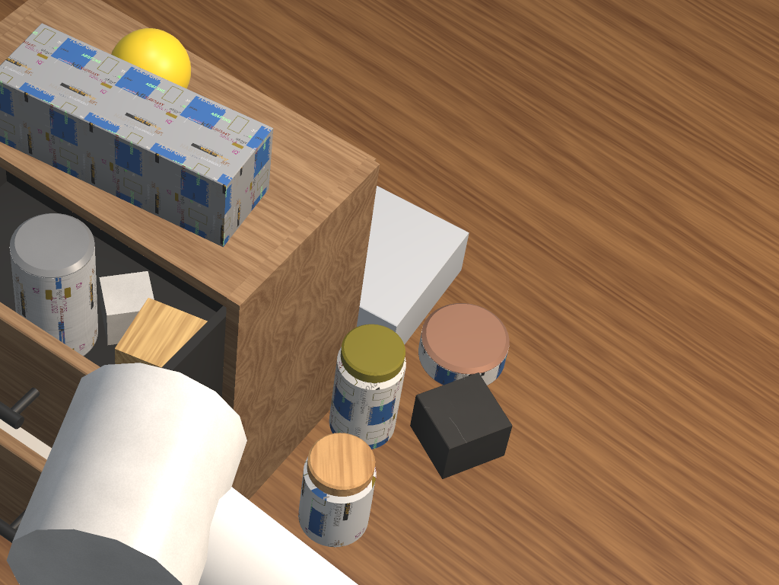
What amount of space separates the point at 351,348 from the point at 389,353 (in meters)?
0.03

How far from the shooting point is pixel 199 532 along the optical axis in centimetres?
88.5

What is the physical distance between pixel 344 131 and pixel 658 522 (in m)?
0.55

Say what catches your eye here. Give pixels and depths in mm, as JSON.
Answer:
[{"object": "jar", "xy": [337, 490], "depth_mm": 1540}, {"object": "can", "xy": [463, 343], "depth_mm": 1728}]

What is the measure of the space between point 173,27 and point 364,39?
21.2cm

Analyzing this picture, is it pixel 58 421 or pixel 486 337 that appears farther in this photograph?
pixel 486 337

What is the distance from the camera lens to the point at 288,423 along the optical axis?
1.62 meters

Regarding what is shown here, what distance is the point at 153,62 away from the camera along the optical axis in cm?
143.9

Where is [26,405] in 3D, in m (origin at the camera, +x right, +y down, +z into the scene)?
(-0.279, 0.087, 1.394)

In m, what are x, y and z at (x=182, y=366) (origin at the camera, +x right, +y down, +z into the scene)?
(-0.159, 0.057, 1.392)

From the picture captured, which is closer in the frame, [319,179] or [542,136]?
[319,179]

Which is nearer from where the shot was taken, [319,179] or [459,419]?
[319,179]

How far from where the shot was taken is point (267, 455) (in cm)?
161.7

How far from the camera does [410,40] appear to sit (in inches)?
79.99

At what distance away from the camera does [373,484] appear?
1567 millimetres

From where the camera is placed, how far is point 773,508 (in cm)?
168.9

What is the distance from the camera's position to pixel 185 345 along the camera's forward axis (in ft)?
4.58

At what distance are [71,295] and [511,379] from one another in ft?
1.61
